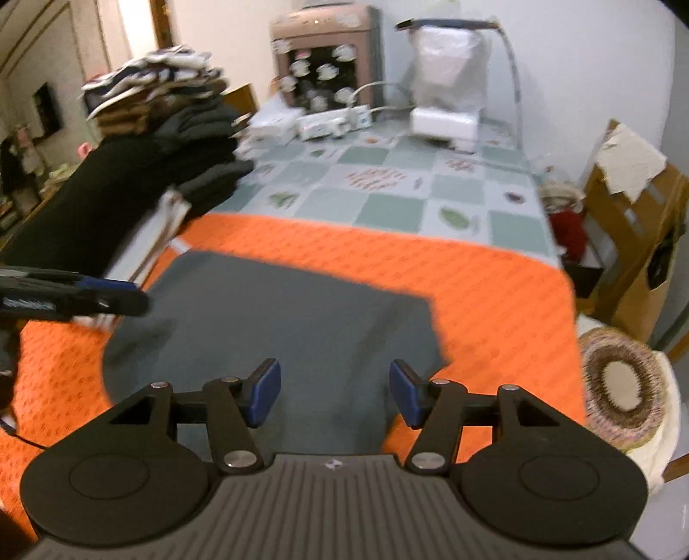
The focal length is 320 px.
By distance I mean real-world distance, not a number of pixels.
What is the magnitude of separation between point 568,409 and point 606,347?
59.2 centimetres

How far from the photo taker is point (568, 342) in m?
0.276

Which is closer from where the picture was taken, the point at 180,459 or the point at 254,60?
the point at 180,459

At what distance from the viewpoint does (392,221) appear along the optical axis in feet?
1.473

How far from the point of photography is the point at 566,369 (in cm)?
25.4

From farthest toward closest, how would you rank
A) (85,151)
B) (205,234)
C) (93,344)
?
(85,151) > (205,234) > (93,344)

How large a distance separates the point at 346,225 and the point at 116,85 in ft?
1.462

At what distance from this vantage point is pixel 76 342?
13.15 inches

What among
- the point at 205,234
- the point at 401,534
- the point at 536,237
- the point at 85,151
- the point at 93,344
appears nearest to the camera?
the point at 401,534

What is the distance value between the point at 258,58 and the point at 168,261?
0.920m

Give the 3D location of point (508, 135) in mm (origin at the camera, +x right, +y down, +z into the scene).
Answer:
(466, -417, 706)

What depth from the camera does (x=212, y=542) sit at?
35mm

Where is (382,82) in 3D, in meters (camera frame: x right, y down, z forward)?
(0.130, -0.586, 0.763)

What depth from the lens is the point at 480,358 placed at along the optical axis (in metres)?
0.280

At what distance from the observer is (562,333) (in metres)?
0.284

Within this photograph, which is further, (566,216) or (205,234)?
(566,216)

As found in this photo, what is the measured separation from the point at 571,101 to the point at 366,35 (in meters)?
0.671

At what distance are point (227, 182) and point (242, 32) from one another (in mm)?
786

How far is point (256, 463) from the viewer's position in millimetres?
56

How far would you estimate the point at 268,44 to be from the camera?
2.814ft

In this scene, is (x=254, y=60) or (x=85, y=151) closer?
(x=254, y=60)

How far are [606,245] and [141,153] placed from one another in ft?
3.792

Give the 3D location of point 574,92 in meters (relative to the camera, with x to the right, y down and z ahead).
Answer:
(0.744, -0.619, 0.650)
